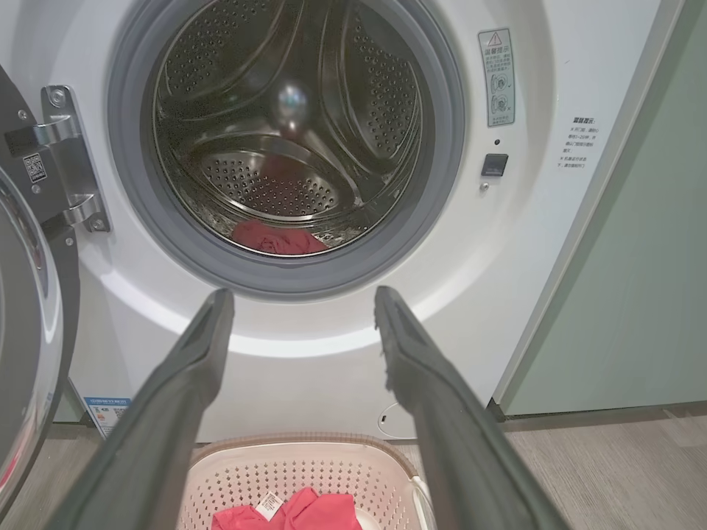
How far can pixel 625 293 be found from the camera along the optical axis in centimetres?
48.5

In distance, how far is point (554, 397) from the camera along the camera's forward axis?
60.2cm

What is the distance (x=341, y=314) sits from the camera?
0.47 m

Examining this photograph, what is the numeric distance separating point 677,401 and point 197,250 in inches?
32.41

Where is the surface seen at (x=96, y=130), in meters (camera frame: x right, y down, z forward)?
(-0.233, -0.122, 0.301)

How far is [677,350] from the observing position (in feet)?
1.89

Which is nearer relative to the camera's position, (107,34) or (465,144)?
(107,34)

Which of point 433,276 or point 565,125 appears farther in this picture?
point 433,276

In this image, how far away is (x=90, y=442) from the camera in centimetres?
57.7

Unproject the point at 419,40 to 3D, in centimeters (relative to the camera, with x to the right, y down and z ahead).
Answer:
(5.4, -18.5, 29.8)

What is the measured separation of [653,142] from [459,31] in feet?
0.74

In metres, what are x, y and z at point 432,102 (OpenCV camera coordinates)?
(0.071, -0.147, 0.332)

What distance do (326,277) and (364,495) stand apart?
0.32 meters

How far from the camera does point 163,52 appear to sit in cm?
27.6

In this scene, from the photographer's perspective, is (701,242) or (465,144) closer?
(465,144)

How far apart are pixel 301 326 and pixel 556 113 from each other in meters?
0.35

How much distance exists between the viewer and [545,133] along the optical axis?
346mm

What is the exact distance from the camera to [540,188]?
37.4 cm

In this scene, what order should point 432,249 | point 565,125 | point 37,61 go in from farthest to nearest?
1. point 432,249
2. point 565,125
3. point 37,61

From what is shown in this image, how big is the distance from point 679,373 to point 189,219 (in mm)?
765

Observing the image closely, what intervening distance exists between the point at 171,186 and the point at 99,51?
134 mm

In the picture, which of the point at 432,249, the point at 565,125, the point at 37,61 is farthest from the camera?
the point at 432,249

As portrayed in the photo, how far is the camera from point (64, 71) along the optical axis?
27.0 centimetres
